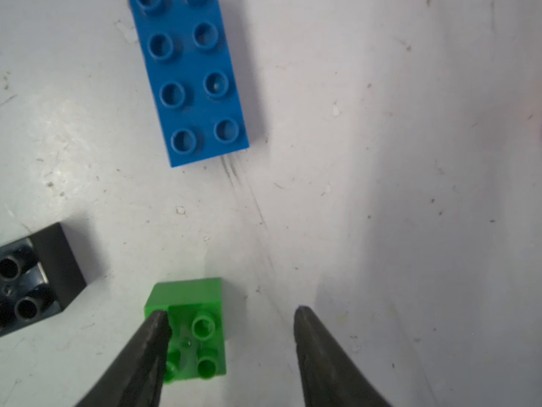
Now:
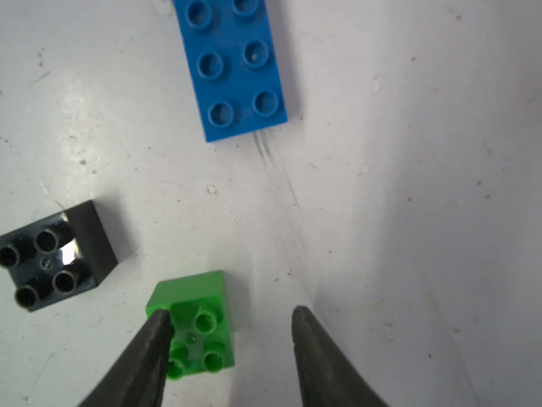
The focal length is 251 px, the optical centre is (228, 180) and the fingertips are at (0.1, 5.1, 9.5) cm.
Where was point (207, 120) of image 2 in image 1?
[171, 147]
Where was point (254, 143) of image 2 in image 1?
[221, 165]
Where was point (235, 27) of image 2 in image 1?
[197, 59]
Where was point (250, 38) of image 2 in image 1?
[211, 69]
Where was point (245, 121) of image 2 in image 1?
[207, 147]
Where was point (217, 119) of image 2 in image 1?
[181, 145]
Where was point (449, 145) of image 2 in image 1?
[404, 165]
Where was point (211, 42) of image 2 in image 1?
[174, 73]
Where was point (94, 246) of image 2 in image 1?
[60, 269]
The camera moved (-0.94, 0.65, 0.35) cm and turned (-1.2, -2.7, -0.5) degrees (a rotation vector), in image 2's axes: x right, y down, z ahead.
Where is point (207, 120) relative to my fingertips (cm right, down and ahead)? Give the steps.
Same point in image 1: (171, 147)
Lens distortion: small
Without the rotation = (171, 147) rotated by (1.2, 2.7, 0.5) degrees = (183, 142)
Parallax in x = 183 - 207 = -24 px
Pixels from centre = 183 - 228 = -45 px
Depth = (focal length * move right - pixels from centre * move ahead) / parallax = (251 * (-0.94) - (-45) * 0.35) / (-24) = (-235.94 - (-15.75)) / (-24) = -220.19 / (-24) = 9.2 cm
Right of the camera: about -0.8 cm
Down from the camera: about -2.0 cm
From the fingertips = (right, down, depth) - fingertips = (-0.8, -2.0, 9.2) - (0.1, 5.1, 9.5) = (-0.9, -7.1, -0.3) cm
Is that point where the fingertips would close? no
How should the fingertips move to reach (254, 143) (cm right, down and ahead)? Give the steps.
Same point in image 1: (221, 165)
Lens distortion: small
Without the rotation = (221, 165) rotated by (1.2, 2.7, 0.5) degrees = (233, 160)
Parallax in x = 233 - 254 = -21 px
Pixels from centre = 233 - 228 = 5 px
Depth = (focal length * move right - pixels from centre * move ahead) / parallax = (251 * (-0.94) - 5 * 0.35) / (-21) = (-235.94 - 1.75) / (-21) = -237.69 / (-21) = 11.3 cm
Right of the camera: about 1.2 cm
Down from the camera: about -1.5 cm
From the fingertips = (right, down, depth) - fingertips = (1.2, -1.5, 11.3) - (0.1, 5.1, 9.5) = (1.1, -6.6, 1.8) cm
Is that point where the fingertips would close? no
